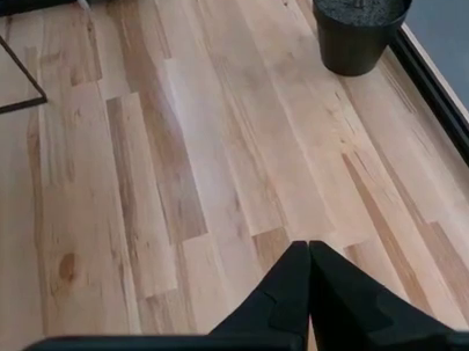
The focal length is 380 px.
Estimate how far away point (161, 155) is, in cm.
47.7
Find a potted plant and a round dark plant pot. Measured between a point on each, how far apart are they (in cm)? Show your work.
Potted plant: pixel (359, 9), depth ≈ 47.1 cm
Round dark plant pot: pixel (352, 44), depth ≈ 47.5 cm
Gap in the image plane ≈ 4.3 cm
Depth gap = 47.5 - 47.1 = 0.4 cm
Distance = sqrt(gap in the image plane^2 + depth gap^2) = sqrt(4.3^2 + 0.4^2) = 4.3 cm
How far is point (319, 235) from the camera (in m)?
0.42
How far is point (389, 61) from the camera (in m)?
0.55
